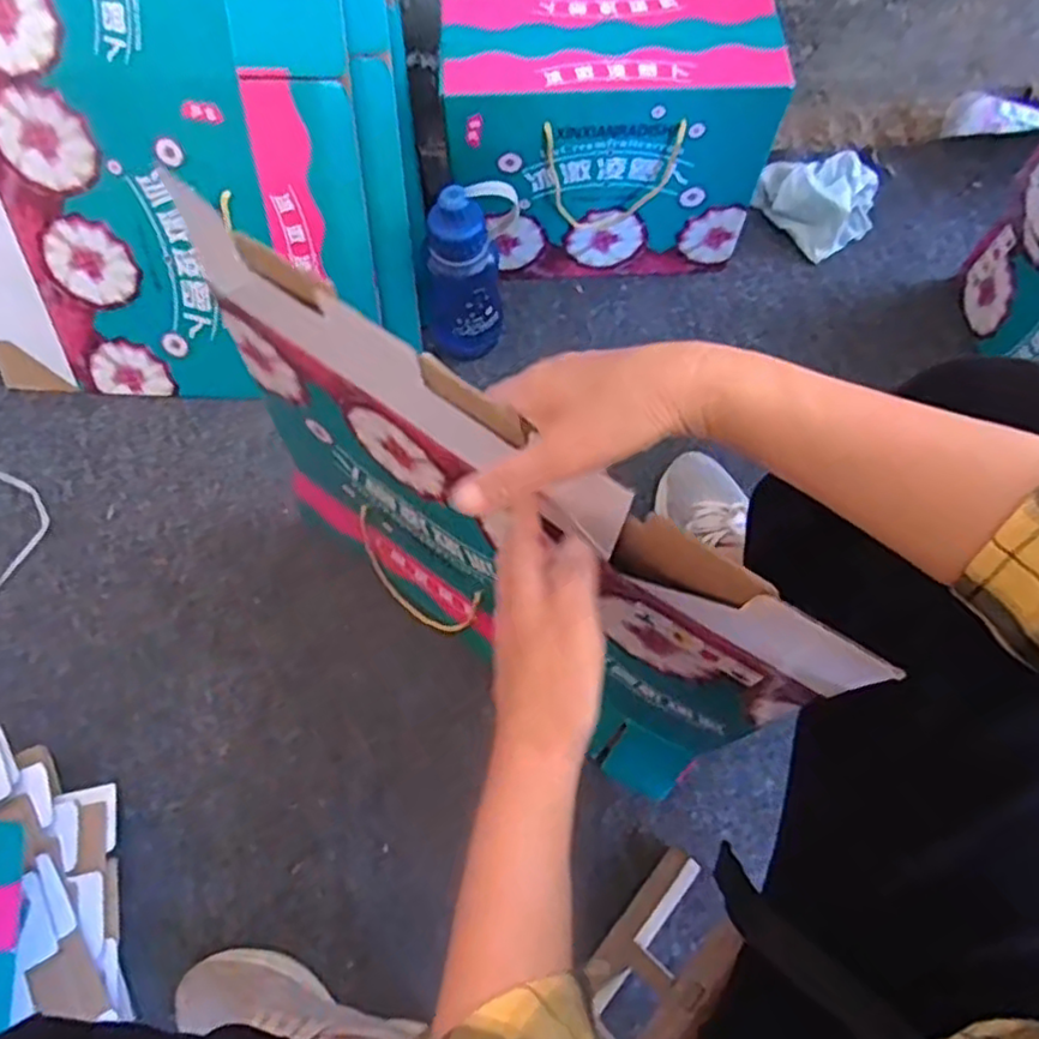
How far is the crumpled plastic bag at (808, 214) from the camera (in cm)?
96.8
